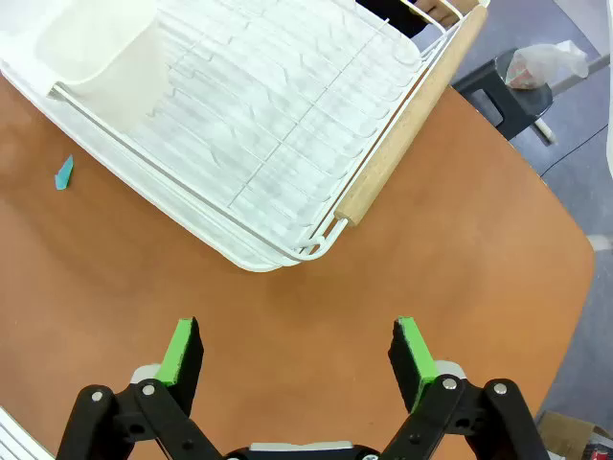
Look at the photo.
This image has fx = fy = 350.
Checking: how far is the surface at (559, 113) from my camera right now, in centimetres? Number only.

129.3

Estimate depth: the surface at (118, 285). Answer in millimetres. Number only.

281

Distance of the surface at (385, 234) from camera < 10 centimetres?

No.

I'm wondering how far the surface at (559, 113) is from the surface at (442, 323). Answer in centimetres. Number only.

161.2

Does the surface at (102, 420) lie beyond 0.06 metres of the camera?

Yes.

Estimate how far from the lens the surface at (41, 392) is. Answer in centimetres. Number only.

25.1

